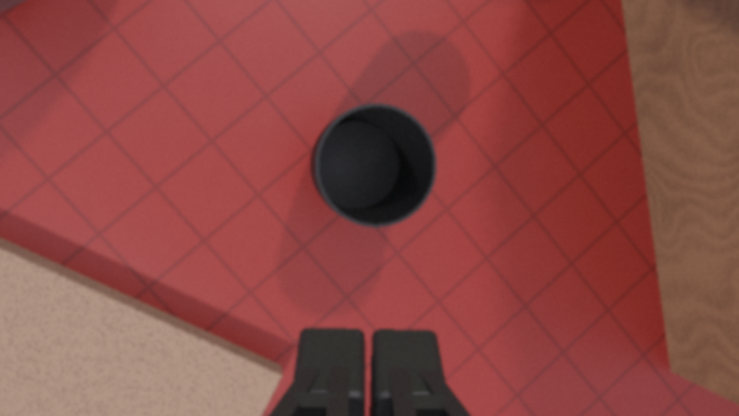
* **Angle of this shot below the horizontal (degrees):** 78°
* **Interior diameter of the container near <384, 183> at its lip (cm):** 3.5cm
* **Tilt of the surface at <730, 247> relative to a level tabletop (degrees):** 90°
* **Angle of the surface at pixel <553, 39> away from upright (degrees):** 90°
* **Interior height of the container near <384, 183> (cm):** 3.6cm
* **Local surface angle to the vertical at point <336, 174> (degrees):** 90°
